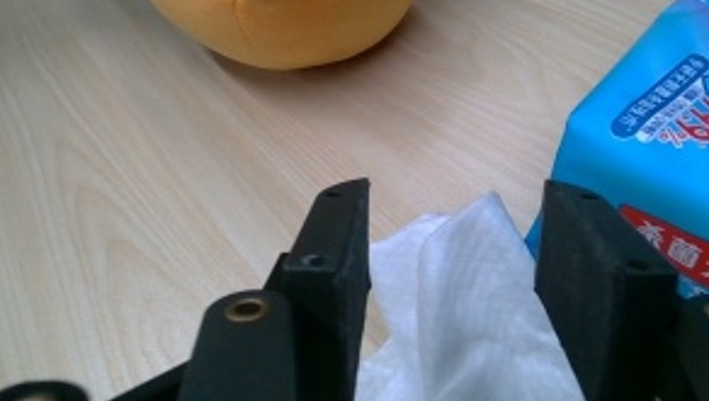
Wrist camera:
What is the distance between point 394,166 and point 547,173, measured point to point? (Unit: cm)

5.9 cm.

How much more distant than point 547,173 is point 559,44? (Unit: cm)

4.0 cm.

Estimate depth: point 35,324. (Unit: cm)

20.8 cm.

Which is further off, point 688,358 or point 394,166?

Point 394,166.

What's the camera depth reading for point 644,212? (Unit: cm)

11.2 cm.

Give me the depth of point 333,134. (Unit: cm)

22.9 cm.

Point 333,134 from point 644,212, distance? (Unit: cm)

14.2 cm.

